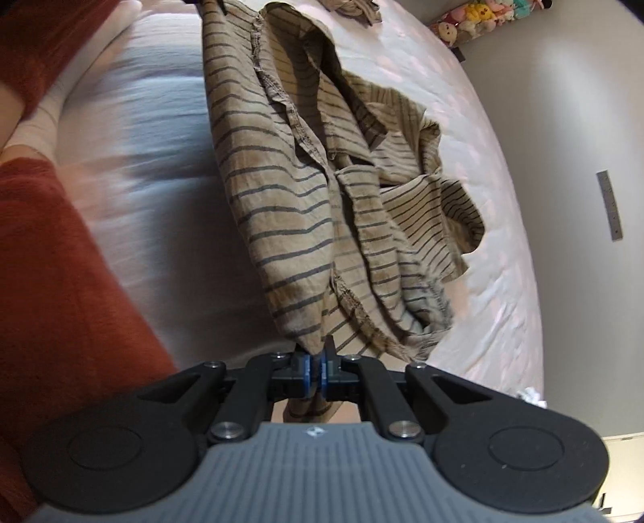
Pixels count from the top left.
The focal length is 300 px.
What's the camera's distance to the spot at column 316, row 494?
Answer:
about 4.2 centimetres
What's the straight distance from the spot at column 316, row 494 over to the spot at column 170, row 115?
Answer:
about 25.6 centimetres
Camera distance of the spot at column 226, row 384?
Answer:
about 8.7 centimetres
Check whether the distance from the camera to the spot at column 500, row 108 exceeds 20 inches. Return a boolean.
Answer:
true
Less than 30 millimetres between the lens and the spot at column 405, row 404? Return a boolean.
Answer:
false
